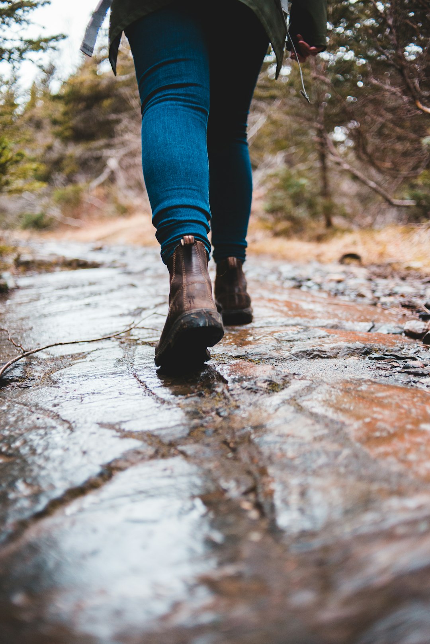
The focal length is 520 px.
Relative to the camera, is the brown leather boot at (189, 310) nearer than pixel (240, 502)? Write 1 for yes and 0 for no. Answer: 0
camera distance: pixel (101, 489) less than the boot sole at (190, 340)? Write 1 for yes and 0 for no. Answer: 1
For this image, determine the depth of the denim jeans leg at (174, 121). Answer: ~103.2 cm
